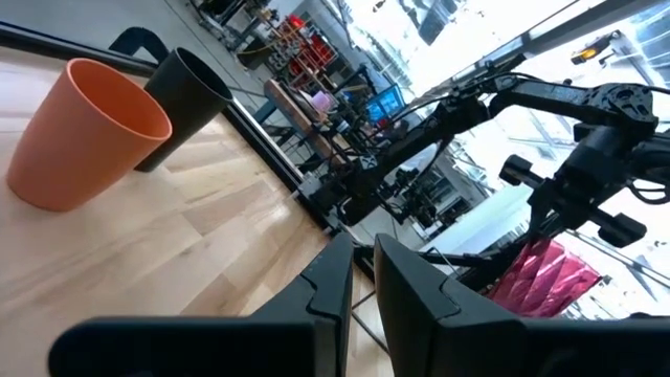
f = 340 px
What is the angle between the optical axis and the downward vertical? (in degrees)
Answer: About 78°
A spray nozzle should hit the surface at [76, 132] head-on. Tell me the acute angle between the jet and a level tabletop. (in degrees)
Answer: About 8°
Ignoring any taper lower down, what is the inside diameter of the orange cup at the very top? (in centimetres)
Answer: About 7.4 cm
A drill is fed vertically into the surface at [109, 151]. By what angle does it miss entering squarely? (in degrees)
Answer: About 83°
